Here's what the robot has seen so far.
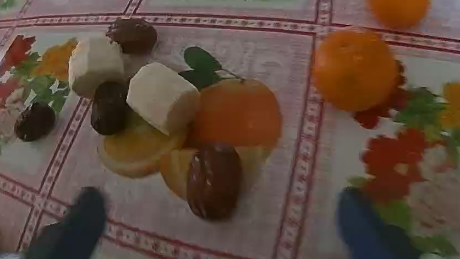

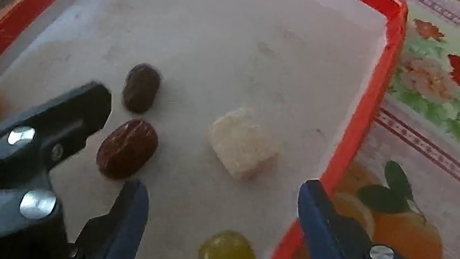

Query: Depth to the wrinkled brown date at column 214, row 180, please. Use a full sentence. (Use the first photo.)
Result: The distance from the camera to the wrinkled brown date at column 214, row 180 is 0.125 m.
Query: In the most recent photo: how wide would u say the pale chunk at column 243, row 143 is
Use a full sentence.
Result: The real width of the pale chunk at column 243, row 143 is roughly 0.024 m.
